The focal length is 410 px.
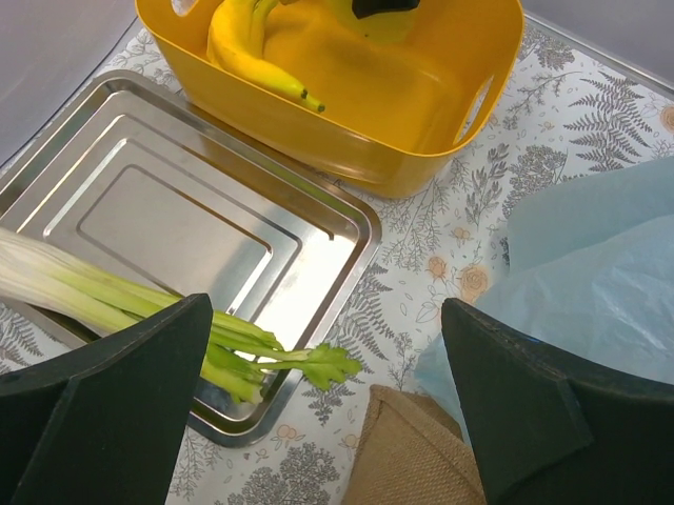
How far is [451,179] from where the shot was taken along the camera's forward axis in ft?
1.440

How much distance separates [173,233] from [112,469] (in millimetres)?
345

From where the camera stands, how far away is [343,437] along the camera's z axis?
1.194 ft

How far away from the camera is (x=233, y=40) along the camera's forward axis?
0.387 metres

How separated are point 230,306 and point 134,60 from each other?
0.991 ft

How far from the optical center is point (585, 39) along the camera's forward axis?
529 millimetres

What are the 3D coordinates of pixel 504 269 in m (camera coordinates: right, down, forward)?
(0.178, 0.014, 0.415)

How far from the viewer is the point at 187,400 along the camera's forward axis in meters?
0.128

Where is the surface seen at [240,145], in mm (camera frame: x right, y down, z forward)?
(-91, -115, 428)

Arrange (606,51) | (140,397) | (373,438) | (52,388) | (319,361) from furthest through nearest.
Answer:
1. (606,51)
2. (319,361)
3. (373,438)
4. (140,397)
5. (52,388)

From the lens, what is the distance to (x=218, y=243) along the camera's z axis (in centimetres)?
40.4

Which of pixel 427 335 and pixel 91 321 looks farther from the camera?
pixel 427 335

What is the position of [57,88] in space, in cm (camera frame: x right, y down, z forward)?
(-29.4, -18.1, 44.1)

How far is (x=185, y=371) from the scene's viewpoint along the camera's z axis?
126 mm

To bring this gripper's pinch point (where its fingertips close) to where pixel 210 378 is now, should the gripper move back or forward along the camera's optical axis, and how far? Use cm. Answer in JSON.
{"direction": "forward", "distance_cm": 18.3}

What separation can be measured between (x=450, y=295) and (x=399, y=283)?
51mm

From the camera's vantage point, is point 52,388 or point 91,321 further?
point 91,321

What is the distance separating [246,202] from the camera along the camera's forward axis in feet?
1.368

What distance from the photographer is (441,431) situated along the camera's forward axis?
24.7cm

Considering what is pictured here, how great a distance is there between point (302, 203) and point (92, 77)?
0.284m

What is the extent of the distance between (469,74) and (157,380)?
447 millimetres

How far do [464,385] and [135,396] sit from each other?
0.299ft

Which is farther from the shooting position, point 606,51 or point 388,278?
point 606,51

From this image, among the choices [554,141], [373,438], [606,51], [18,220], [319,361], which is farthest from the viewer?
[606,51]

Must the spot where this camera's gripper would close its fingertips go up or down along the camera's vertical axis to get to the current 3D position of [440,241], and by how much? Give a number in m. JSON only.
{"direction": "up", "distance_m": 0.033}

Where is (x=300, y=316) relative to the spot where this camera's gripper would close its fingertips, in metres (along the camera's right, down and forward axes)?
(-0.025, 0.038, 0.240)

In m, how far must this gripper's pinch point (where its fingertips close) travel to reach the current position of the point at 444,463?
0.138
